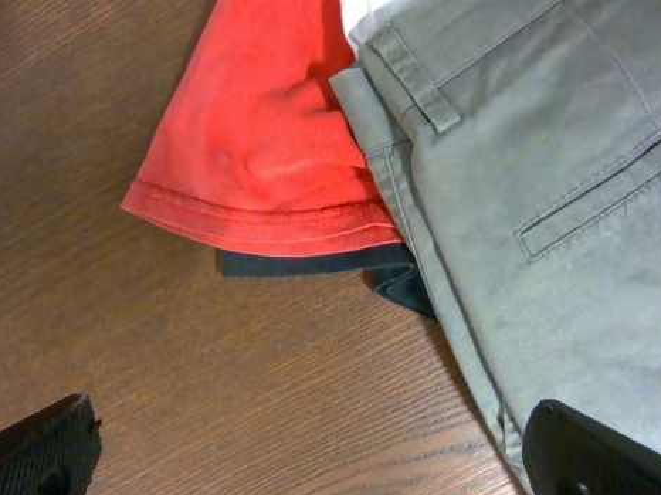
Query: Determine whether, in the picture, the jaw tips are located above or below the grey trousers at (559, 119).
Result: The jaw tips appear below the grey trousers at (559, 119) in the picture.
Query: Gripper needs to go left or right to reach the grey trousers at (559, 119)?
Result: Hmm, right.
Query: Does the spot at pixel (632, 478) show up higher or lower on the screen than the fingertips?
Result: In the picture, the spot at pixel (632, 478) appears lower than the fingertips.
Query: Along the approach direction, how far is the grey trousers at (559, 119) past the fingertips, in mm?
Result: 120 millimeters forward.
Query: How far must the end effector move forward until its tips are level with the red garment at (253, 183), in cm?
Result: About 14.0 centimeters, forward only.
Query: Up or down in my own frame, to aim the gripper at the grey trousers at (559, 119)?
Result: Move the gripper up.
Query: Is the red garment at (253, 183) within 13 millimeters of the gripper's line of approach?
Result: No.
